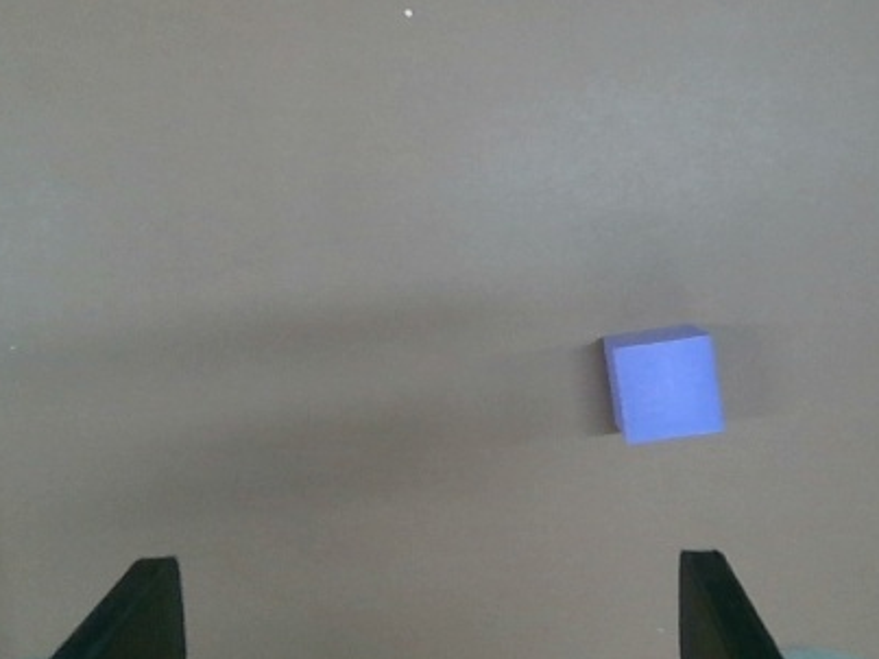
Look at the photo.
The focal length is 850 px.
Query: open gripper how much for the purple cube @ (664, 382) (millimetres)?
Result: 63 millimetres
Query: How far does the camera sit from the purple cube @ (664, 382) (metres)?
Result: 0.511 metres
